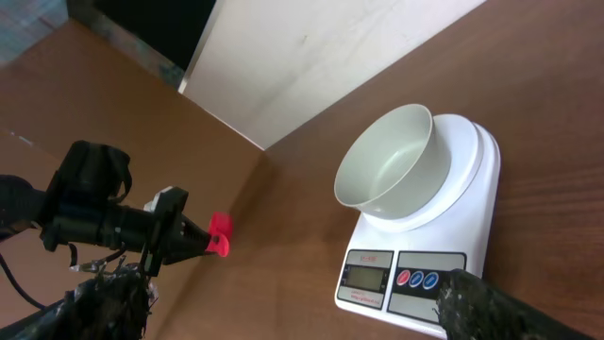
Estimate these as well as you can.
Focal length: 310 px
Suppose the image is mirrored across its vertical midline. Is the scale near (406, 250) then left or right of centre?
[A] left
[B] right
A
The scale near (406, 250) lands on which side, right or left, if the image is flipped side-to-side?
[A] right
[B] left
B
